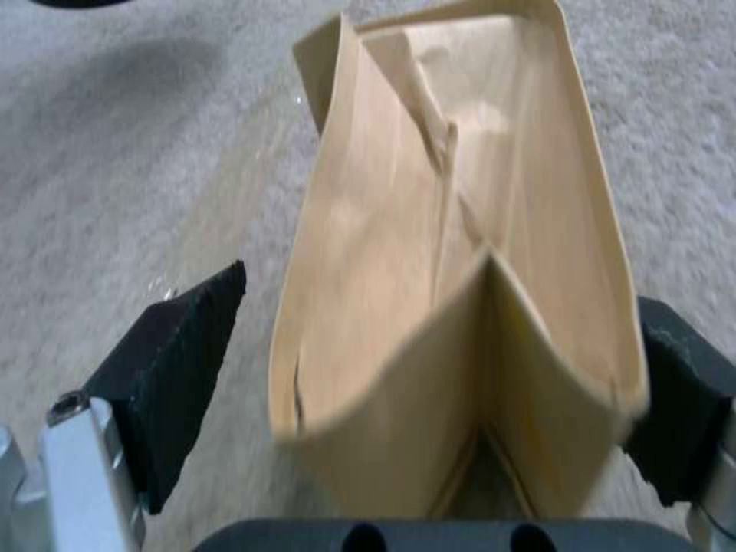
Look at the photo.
Prompt: Let me check the distance from the point at (x=34, y=125) to the point at (x=161, y=249).
[1] 649 millimeters
[2] 291 millimeters
[3] 195 millimeters
[4] 435 millimeters
Response: [3]

Prompt: Depth reading at the point at (x=31, y=313)?
[1] 84 millimeters
[2] 38 millimeters
[3] 183 millimeters
[4] 401 millimeters
Response: [3]

Prompt: Ranking the point at (x=33, y=125) and the point at (x=14, y=415) by distance from the camera, which comes out farther?
[1] the point at (x=33, y=125)
[2] the point at (x=14, y=415)
Response: [1]

Prompt: For the point at (x=34, y=125) and the point at (x=710, y=301), which is farther from the camera?
[1] the point at (x=710, y=301)
[2] the point at (x=34, y=125)
Response: [2]

Prompt: Distance, the point at (x=31, y=313) to the point at (x=14, y=415)?
[1] 91 millimeters
[2] 185 millimeters
[3] 44 millimeters
[4] 376 millimeters
Response: [3]

Prompt: Is the point at (x=161, y=249) nearer than 100 millimeters to the camera or not?
[1] No
[2] Yes
Response: [1]

Prompt: Work out how far the point at (x=698, y=114) is from the camera's viewpoint.
[1] 407 millimeters
[2] 193 millimeters
[3] 1812 millimeters
[4] 859 millimeters
Response: [2]

